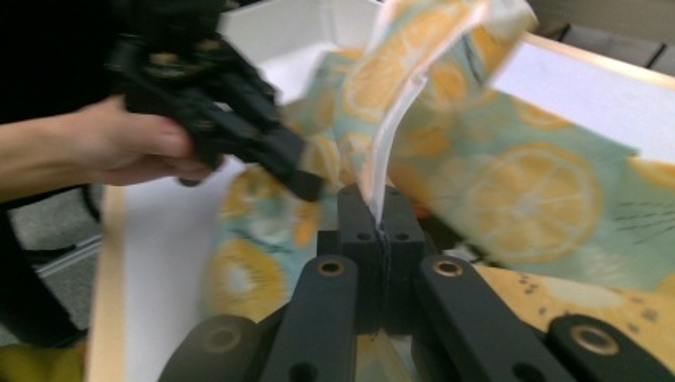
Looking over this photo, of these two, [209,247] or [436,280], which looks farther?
[209,247]

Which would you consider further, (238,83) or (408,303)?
(238,83)

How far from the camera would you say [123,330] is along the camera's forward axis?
245 mm

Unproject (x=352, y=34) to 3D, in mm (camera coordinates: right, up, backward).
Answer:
(21, 212, -468)

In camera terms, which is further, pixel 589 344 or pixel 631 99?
pixel 631 99

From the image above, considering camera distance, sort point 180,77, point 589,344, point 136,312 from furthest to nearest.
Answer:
1. point 136,312
2. point 180,77
3. point 589,344

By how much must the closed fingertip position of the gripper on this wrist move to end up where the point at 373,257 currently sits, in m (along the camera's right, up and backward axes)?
(-0.001, -0.009, 0.033)

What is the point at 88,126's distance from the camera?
208 millimetres

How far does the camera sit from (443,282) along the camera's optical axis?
64 mm

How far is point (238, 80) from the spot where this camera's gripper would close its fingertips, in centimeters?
13.0

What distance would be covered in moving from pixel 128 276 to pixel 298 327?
0.283 m

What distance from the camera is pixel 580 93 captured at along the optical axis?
336 millimetres

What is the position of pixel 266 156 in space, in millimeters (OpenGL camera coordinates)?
(-37, 18, -182)

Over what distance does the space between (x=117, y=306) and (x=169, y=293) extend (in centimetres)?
4.2

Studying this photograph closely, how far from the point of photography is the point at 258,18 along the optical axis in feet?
1.557

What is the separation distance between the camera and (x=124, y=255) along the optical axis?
0.980 feet

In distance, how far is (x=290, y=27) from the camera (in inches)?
19.56

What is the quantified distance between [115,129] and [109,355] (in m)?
0.154

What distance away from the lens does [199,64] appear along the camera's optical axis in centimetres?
19.3

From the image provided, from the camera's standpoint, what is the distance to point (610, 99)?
320 millimetres

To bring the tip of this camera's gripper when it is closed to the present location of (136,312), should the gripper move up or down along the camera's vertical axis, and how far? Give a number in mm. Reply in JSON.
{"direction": "down", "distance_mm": 84}

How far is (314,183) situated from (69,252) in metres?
1.509

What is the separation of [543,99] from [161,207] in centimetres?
38.8

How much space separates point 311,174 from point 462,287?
0.418ft

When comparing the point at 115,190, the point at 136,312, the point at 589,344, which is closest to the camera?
the point at 589,344

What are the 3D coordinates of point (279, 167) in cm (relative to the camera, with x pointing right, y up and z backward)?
(-3.0, 1.2, -18.0)

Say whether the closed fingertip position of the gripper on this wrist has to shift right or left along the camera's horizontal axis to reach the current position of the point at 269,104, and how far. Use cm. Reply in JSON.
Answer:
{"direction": "left", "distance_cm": 4.7}
